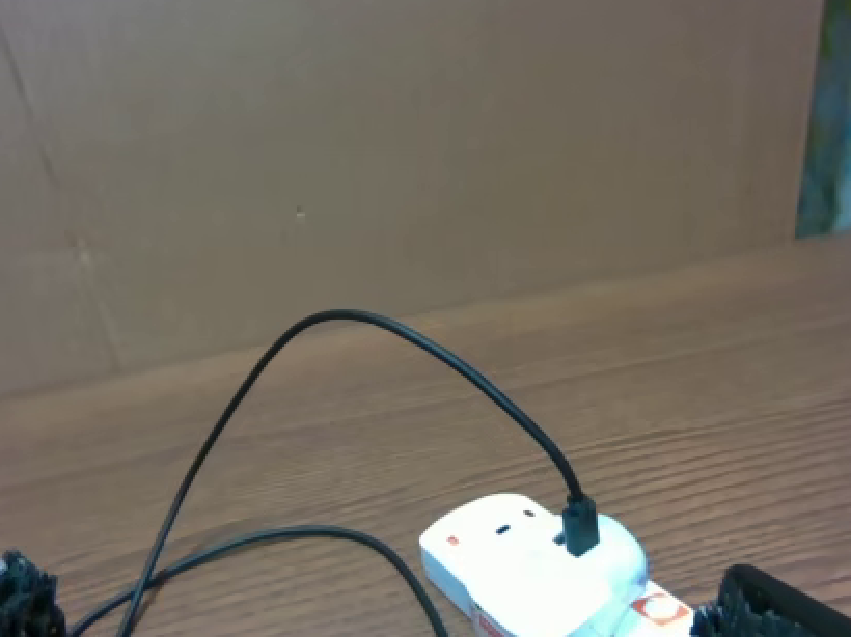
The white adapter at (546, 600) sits 174mm from the gripper's fingertips.
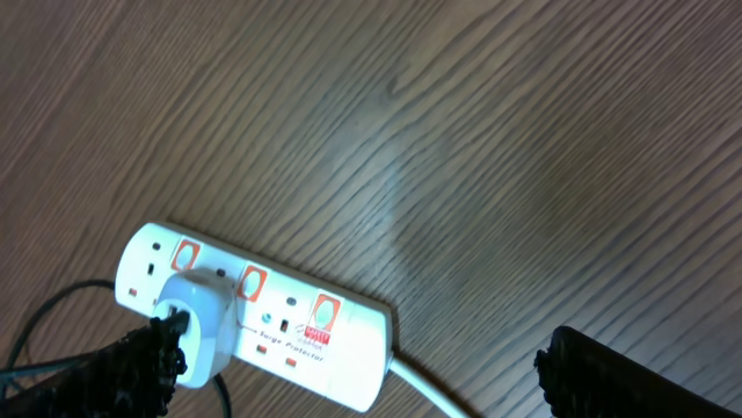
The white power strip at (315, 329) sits 156mm from the gripper's fingertips.
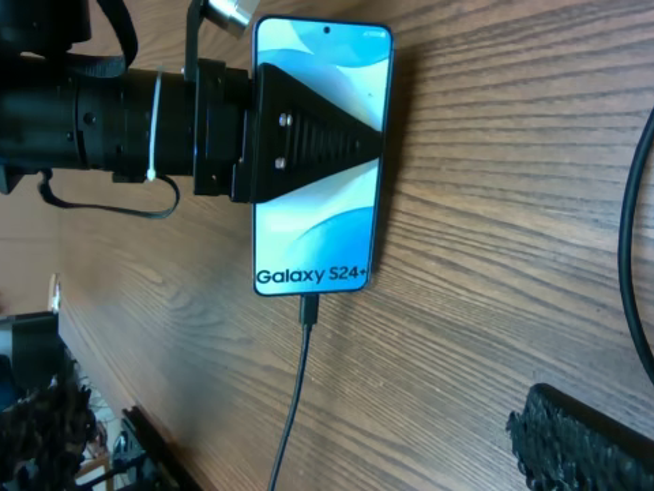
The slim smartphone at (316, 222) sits 179mm from the gripper's fingertips.
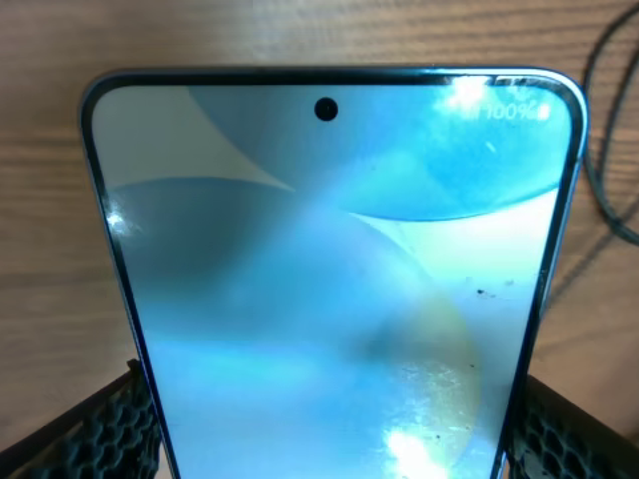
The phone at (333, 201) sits 48mm from the gripper's fingertips.
